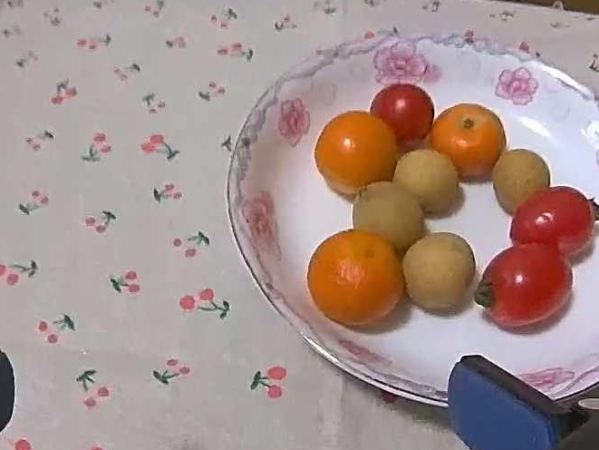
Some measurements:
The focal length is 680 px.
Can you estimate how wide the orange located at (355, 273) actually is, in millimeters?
34 mm
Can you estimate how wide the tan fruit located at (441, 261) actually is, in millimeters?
27 mm
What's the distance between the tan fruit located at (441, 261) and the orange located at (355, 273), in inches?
1.3 in
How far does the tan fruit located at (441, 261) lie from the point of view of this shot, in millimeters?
238 mm
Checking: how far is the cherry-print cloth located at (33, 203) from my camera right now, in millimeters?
300 mm
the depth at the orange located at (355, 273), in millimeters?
232 mm
